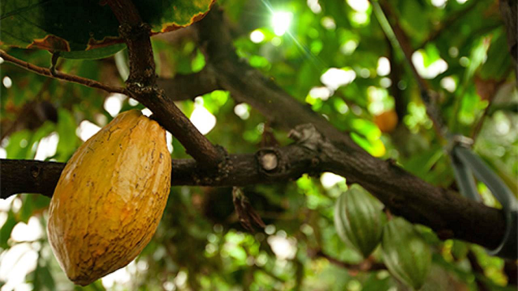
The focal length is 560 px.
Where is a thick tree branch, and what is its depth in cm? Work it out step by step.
Location: (346, 150)
Endpoints: (194, 26), (494, 247)
Apparent size = √((494 − 194)² + (247 − 26)²) = 373 px
Real size ≈ 52.1 cm
Distance = focal length × real size / apparent size = 560 × 52.1 / 373 = 78.2 cm
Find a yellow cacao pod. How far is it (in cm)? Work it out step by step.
Location: (109, 198)
Endpoints: (71, 279), (147, 118)
Apparent size = √((147 − 71)² + (279 − 118)²) = 178 px
Real size ≈ 16.7 cm
Distance = focal length × real size / apparent size = 560 × 16.7 / 178 = 52.5 cm
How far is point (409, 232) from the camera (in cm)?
79.0
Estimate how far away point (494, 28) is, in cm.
103.4
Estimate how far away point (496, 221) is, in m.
0.789
